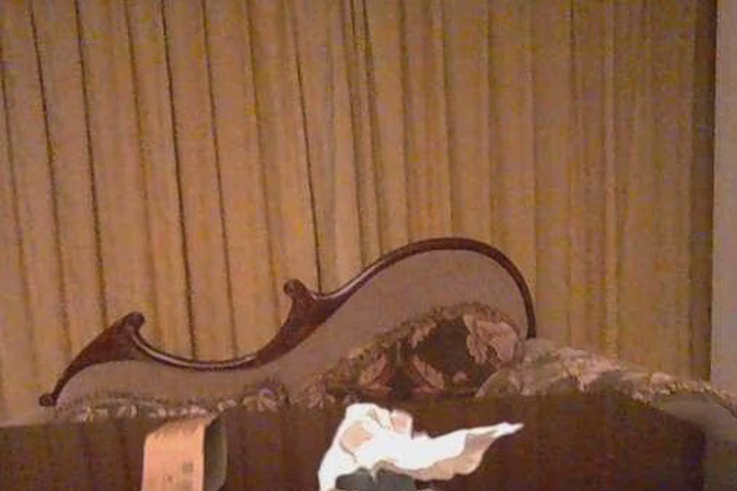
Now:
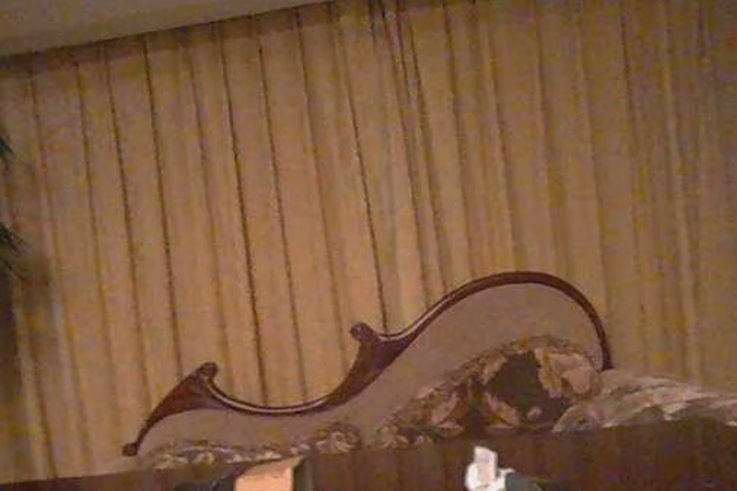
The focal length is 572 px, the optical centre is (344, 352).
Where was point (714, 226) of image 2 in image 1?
[639, 207]
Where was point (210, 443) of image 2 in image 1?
[133, 396]
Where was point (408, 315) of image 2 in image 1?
[343, 275]
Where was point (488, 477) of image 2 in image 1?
[407, 438]
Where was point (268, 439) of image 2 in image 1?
[195, 394]
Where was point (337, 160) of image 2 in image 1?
[278, 109]
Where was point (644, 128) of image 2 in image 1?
[583, 104]
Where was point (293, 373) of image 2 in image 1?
[224, 328]
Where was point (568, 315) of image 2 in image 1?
[499, 284]
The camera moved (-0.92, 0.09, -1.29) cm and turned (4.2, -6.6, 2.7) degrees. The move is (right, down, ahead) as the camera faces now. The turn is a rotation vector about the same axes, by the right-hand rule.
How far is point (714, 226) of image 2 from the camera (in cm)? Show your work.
Match in image 1: (639, 207)
Lens distortion: small
With the camera's turn undone = (639, 207) rotated by (-4.2, 6.6, -2.7) degrees = (715, 227)
Disparity in x = 715 − 714 = 1 px, too small to triangulate
Depth by eye ≈ 234.4 cm
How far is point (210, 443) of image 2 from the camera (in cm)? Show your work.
Match in image 1: (133, 396)
Lens distortion: small
With the camera's turn undone = (133, 396) rotated by (-4.2, 6.6, -2.7) degrees = (207, 444)
Disparity in x = 207 − 210 = -3 px, too small to triangulate
Depth by eye ≈ 179.5 cm
